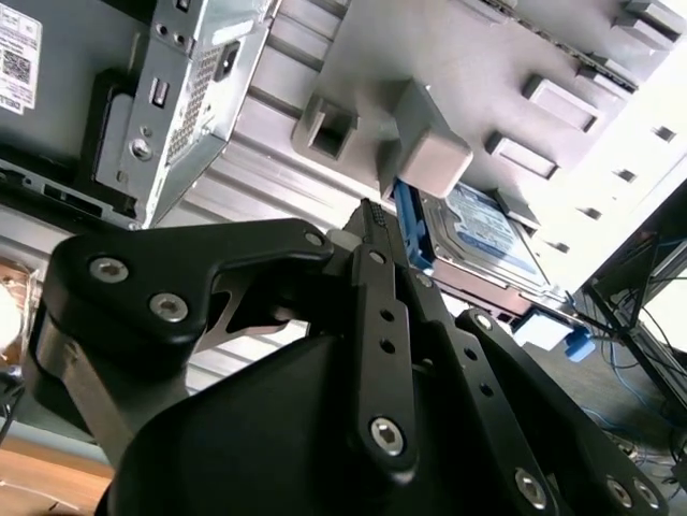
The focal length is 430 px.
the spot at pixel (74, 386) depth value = 8 centimetres
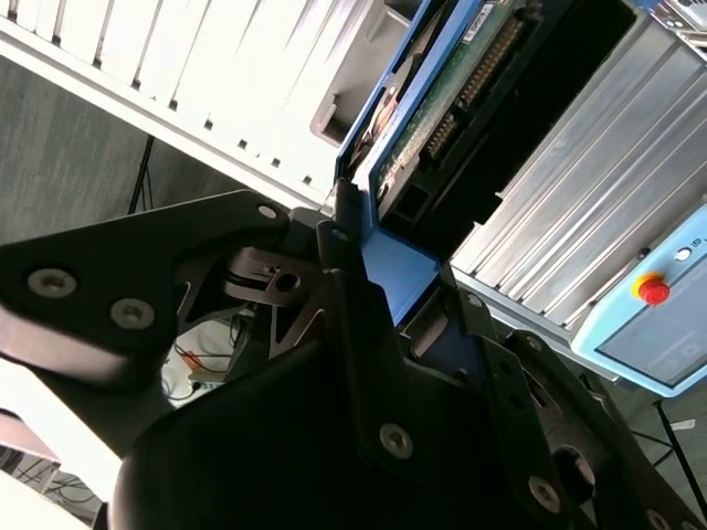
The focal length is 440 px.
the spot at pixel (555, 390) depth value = 11 centimetres
